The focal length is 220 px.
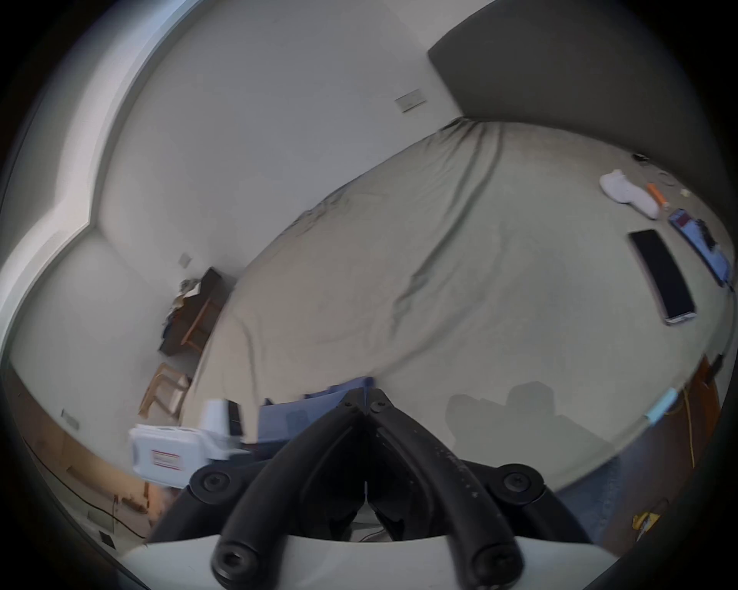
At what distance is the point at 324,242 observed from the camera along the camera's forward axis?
805 millimetres

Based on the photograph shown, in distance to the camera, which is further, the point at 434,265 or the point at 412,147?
the point at 412,147

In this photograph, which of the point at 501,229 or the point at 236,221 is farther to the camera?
the point at 236,221

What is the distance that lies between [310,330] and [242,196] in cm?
133.5

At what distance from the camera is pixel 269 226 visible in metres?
1.44

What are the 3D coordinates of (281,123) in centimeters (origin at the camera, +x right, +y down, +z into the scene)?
(-52.8, -104.0, 98.3)

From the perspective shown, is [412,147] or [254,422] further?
[412,147]

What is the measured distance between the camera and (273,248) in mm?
1344

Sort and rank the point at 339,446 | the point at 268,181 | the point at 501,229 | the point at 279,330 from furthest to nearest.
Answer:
the point at 268,181 → the point at 279,330 → the point at 501,229 → the point at 339,446

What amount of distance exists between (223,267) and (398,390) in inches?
76.17

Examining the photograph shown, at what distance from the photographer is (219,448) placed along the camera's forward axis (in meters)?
0.14

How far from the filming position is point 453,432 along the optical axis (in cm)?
20.3

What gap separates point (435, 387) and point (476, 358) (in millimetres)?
62

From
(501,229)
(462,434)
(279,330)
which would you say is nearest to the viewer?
(462,434)

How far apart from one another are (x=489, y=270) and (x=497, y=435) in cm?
23.5

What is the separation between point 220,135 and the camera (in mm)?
942

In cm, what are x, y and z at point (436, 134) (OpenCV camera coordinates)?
(39.3, -94.5, 101.6)

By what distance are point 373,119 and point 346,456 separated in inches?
57.38

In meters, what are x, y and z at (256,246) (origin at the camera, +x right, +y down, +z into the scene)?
(-0.882, -0.383, 1.540)

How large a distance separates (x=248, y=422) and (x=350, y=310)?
366mm

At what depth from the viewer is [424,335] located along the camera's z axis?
1.012 ft

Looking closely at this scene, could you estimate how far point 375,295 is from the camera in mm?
429

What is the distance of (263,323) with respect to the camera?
678 mm
